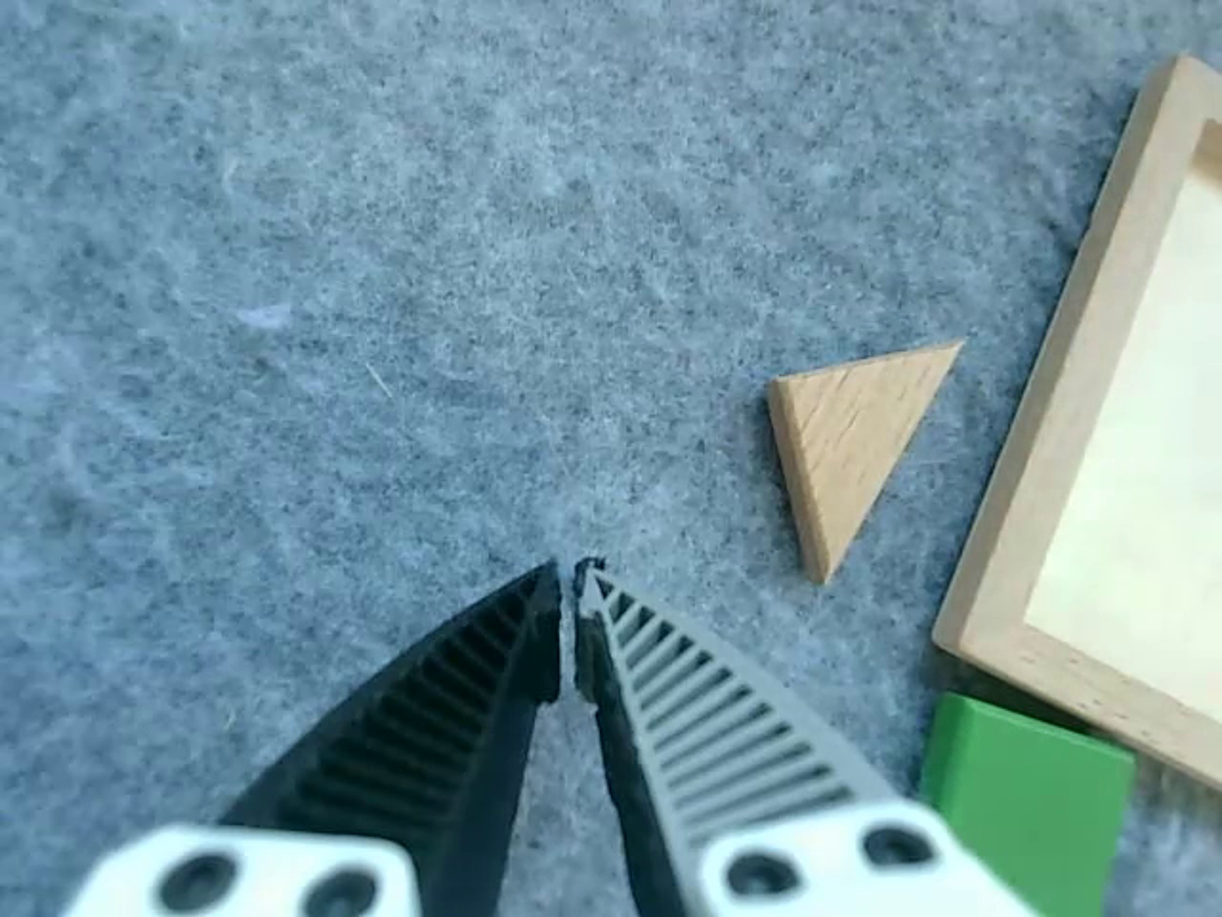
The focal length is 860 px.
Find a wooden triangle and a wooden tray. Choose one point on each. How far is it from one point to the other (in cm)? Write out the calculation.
Wooden triangle: pixel (846, 419), depth: about 14.0 cm
Wooden tray: pixel (1083, 597), depth: about 15.2 cm
Difference across the image: about 5.4 cm
Depth difference = 15.2 - 14.0 = 1.2 cm
Total distance = sqrt(difference across the image^2 + depth difference^2) = sqrt(5.4^2 + 1.2^2) = 5.5 cm
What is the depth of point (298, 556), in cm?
13.0
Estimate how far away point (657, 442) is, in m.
0.142
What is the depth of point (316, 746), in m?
0.090
